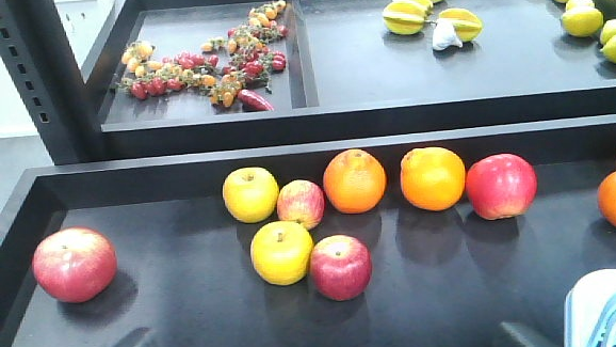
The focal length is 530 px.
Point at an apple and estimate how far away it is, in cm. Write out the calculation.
Position in the image: (75, 261)
Endpoints: (48, 236), (102, 290)
Span in pixels = √((102 − 48)² + (290 − 236)²) = 76 px
Physical span ≈ 9.0 cm
Depth = focal length × physical span ÷ span in pixels = 530 × 9.0 ÷ 76 = 62.8 cm
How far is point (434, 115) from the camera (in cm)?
88.7
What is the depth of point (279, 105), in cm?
102.4
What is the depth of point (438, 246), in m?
0.727
